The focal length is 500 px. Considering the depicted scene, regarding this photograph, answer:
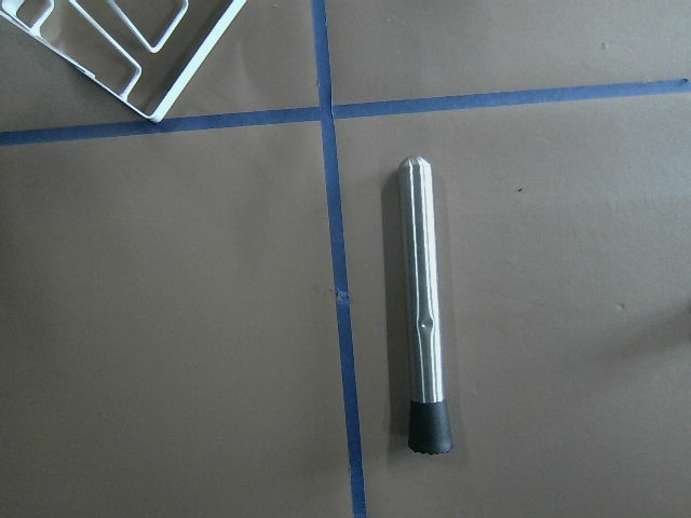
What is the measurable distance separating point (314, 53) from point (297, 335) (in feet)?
0.671

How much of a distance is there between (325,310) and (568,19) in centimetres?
27.6

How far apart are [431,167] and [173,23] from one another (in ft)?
0.690

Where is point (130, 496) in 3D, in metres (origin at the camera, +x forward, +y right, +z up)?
(0.369, -0.159, -0.173)

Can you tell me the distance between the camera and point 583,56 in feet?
1.199

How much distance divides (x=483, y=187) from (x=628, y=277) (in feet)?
0.419

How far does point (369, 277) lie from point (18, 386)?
26.8cm

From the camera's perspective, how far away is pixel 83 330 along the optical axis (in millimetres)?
365

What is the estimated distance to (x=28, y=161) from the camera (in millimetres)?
360

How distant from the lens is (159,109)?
1.158 feet

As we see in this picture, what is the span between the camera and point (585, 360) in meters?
0.373

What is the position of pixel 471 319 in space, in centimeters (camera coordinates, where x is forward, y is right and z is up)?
(37.1, 9.2, -4.3)

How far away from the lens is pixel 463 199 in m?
0.368

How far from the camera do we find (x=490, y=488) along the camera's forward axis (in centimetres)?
37.5

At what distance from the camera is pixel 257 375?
1.209ft

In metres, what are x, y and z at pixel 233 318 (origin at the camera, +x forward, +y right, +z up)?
(0.367, -0.082, -0.042)

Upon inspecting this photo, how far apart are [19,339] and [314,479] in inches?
9.38

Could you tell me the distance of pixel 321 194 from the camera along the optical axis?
365mm
